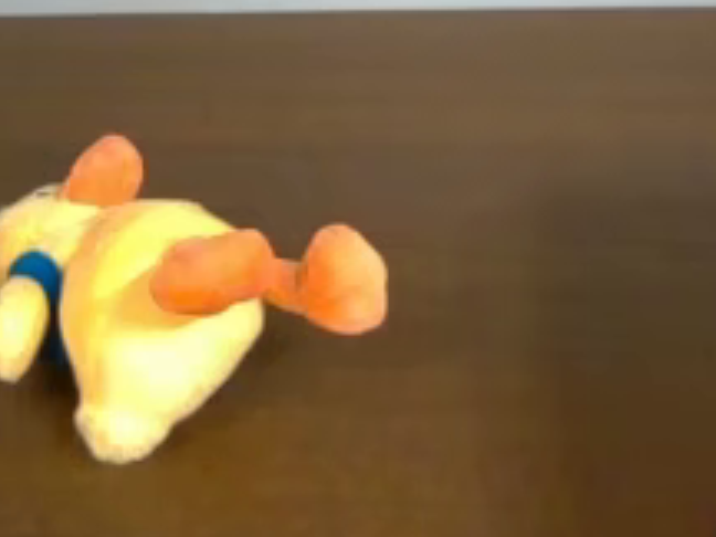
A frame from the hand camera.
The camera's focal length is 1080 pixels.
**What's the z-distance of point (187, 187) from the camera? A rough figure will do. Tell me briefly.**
Point (187, 187) sits about 46cm away.

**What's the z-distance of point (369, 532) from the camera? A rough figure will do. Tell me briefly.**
Point (369, 532) sits about 32cm away.

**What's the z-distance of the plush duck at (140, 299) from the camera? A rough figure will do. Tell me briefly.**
The plush duck at (140, 299) sits about 32cm away.

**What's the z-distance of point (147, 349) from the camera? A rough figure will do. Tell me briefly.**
Point (147, 349) sits about 32cm away.

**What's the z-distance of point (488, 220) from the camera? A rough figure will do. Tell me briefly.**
Point (488, 220) sits about 45cm away.

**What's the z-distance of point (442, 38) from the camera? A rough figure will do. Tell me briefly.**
Point (442, 38) sits about 59cm away.

